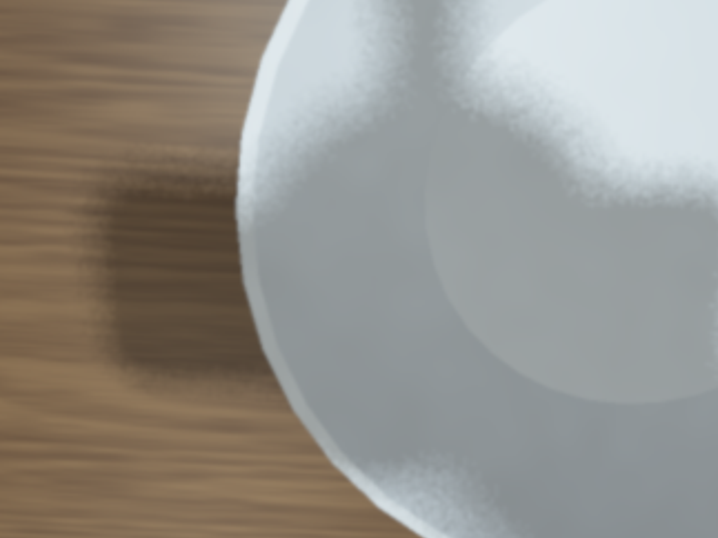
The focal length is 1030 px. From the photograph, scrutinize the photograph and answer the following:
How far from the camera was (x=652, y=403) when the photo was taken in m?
0.226

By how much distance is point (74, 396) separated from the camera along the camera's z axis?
23.7 cm

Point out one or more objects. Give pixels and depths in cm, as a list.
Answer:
- plate [681,174]: 21.1 cm

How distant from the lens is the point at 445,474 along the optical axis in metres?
0.218

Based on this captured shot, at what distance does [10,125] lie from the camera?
0.218 m

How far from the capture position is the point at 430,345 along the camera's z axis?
0.220m

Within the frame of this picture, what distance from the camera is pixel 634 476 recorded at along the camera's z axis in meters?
0.224

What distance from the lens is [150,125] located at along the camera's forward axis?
8.54 inches
